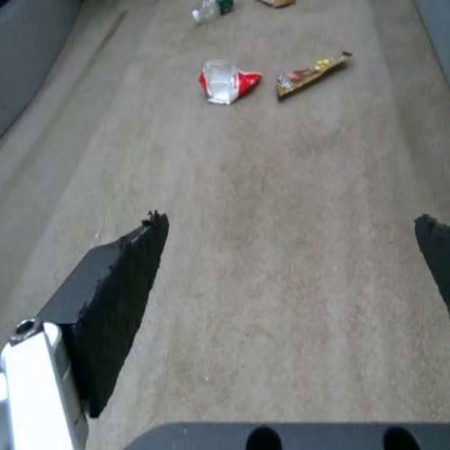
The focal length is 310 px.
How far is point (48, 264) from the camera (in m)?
0.61
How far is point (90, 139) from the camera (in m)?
0.82
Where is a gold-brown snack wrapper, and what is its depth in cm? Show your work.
Pixel: (293, 82)
Endpoints: (276, 89), (347, 52)
Span in the image = sqrt((347 - 276)^2 + (89 - 52)^2) = 80 px
Physical span ≈ 19.6 cm
Distance from the camera = focal length * physical span / span in the image = 310 * 19.6 / 80 = 76.0 cm
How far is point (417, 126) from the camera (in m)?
0.60
